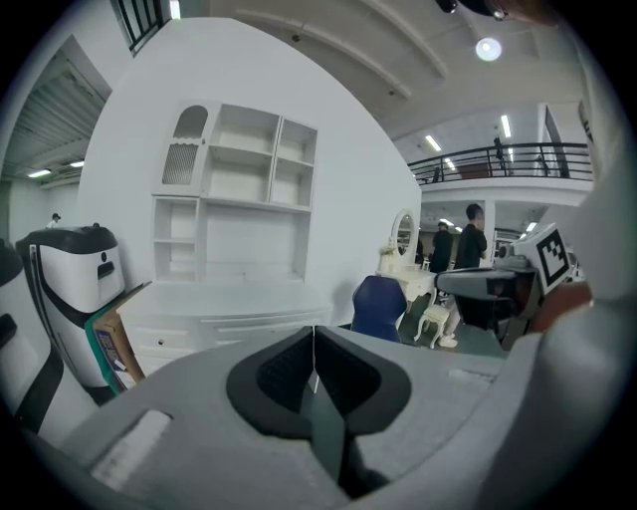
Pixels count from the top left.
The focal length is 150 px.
What is the distance between the camera and point column 335, row 228? No need to be exact.

1406 millimetres

Say which is nearer to the lens: point column 291, row 195 or point column 211, row 253.

point column 211, row 253

Give me the depth of point column 311, row 233. No need to be exact.

1037 millimetres

Where along the depth axis is point column 186, row 328, counting from the camera? No need to be exact.

458 millimetres

How far is point column 231, row 261 from where the picture was taken? No need to be exact.

1041 millimetres

